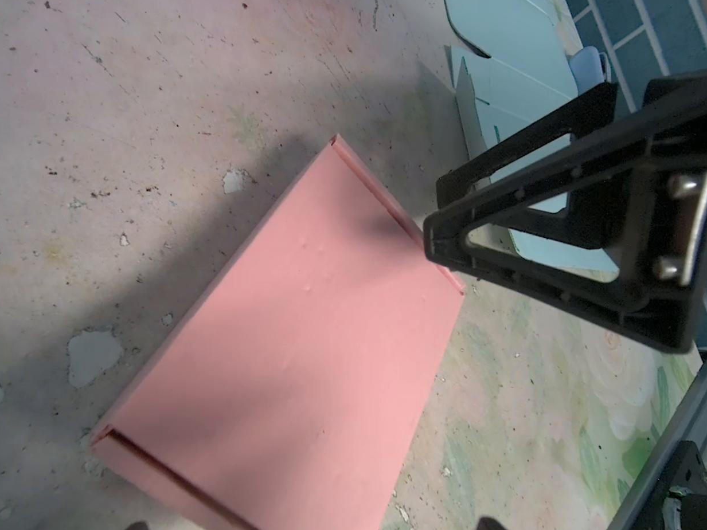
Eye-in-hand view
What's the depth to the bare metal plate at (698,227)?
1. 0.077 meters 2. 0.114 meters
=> 2. 0.114 meters
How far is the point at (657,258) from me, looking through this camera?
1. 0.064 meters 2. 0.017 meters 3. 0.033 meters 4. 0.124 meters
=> 4. 0.124 meters
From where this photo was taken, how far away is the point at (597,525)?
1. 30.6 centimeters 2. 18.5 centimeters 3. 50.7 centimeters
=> 1. 30.6 centimeters
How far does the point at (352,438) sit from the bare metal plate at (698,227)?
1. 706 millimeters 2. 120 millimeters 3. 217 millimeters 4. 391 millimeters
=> 2. 120 millimeters
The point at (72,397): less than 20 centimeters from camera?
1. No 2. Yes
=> 2. Yes
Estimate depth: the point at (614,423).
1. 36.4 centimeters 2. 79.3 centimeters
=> 1. 36.4 centimeters
